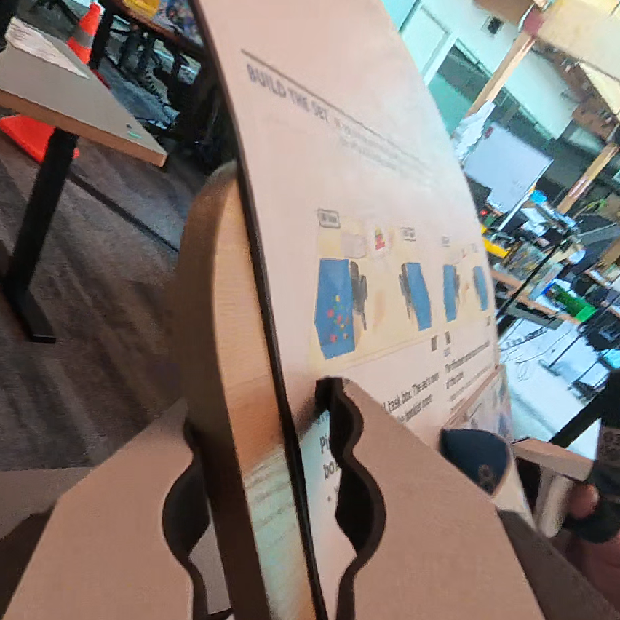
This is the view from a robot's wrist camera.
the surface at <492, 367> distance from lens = 33 centimeters
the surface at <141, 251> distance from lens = 286 centimeters
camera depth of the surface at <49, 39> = 196 centimeters
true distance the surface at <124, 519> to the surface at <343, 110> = 15 centimeters
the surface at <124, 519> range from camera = 8 centimeters
